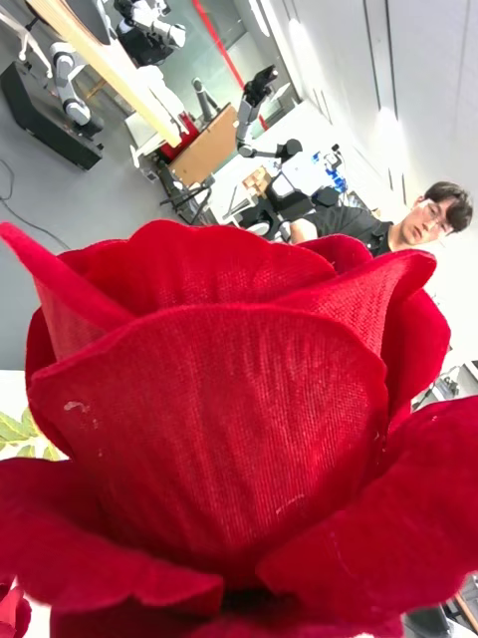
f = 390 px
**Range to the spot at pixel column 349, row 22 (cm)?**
368 cm

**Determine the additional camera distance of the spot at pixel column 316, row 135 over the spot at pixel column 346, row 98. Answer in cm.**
87 cm

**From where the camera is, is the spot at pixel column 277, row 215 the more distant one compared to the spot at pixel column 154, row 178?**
no

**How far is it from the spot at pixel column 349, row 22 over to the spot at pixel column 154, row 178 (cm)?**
291 cm

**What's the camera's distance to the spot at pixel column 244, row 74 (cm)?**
580 cm

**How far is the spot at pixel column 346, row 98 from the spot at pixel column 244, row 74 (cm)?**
192 cm

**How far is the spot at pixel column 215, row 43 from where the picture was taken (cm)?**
562 cm

